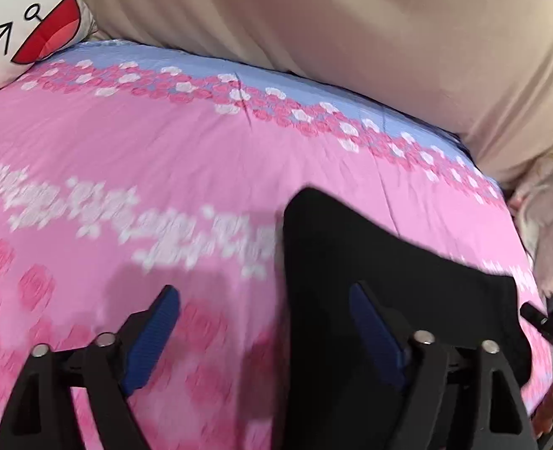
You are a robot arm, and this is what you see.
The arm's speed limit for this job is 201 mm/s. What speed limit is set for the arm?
201 mm/s

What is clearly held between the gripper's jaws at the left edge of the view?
Nothing

From where the camera stands, is the spot at (349, 18) or the folded black pants at (383, 278) closer?
The folded black pants

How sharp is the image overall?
Somewhat soft and blurry

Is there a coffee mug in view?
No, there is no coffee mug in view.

